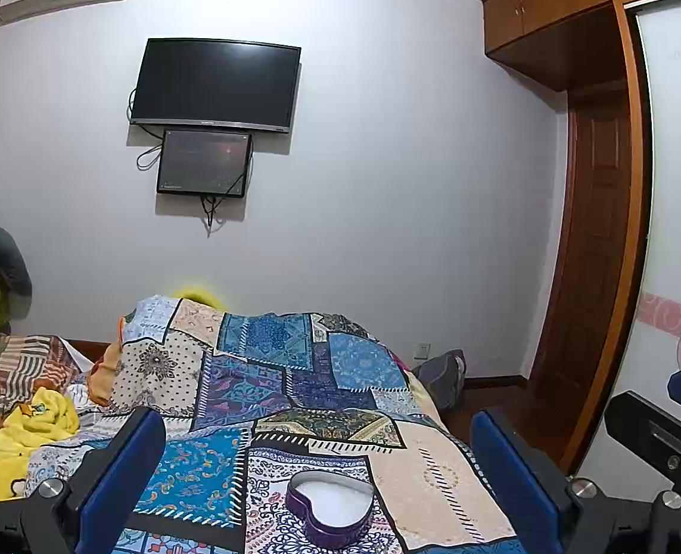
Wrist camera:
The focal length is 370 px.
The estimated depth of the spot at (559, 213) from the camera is 2.04 m.
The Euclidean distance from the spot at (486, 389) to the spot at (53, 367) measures 2.30 m.
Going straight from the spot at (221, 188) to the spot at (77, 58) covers 1.09 m.
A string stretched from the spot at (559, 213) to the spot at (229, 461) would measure 2.34 m.
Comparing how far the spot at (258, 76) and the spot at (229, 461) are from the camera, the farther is the spot at (258, 76).
